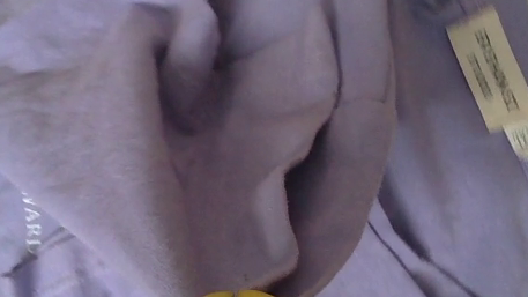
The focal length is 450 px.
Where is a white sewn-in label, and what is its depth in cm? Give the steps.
Position in the image: (490, 71)
Edge pixels: (469, 19), (513, 122)
Size in pixels = √((513 - 469)² + (122 - 19)²) = 112 px
Real size ≈ 4.1 cm
Depth = focal length × real size / size in pixels = 450 × 4.1 / 112 = 16.5 cm
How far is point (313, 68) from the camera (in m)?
0.163
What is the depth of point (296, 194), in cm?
15.5
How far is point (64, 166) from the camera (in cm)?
16.6
